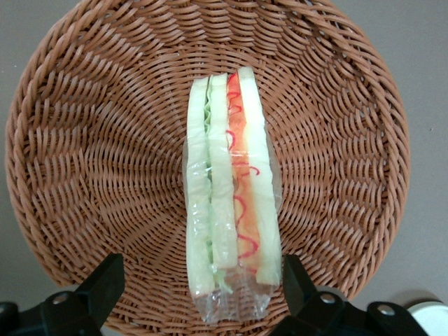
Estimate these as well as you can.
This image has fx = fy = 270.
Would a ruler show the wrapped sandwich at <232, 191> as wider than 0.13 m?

No

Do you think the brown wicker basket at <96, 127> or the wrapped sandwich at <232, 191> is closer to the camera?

The wrapped sandwich

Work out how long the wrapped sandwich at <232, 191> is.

0.156 m

